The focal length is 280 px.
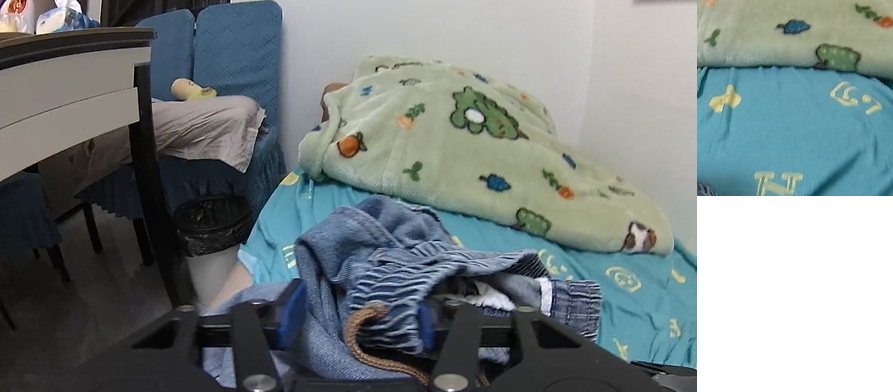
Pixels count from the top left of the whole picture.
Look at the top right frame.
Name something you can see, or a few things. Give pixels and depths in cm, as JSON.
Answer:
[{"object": "teal bed sheet", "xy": [848, 151], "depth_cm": 23.9}]

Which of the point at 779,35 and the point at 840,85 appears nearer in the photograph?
the point at 840,85

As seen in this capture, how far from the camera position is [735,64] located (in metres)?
0.49

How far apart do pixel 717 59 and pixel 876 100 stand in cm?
29.8

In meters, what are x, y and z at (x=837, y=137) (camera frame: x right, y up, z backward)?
(0.042, -0.037, -0.267)

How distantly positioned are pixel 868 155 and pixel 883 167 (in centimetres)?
1.9

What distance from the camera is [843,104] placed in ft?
1.09

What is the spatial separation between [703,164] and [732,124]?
0.08 metres

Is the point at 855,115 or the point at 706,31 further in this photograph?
the point at 706,31

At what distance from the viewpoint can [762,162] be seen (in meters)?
0.24

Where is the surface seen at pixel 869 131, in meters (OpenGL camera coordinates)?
(0.078, -0.031, -0.278)

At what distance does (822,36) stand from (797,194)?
315mm

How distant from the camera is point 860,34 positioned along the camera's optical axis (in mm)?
444

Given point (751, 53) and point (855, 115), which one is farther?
point (751, 53)

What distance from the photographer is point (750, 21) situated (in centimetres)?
50.6

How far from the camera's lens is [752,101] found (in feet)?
1.18

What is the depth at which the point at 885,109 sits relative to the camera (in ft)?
1.09

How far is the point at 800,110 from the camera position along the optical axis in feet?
1.07
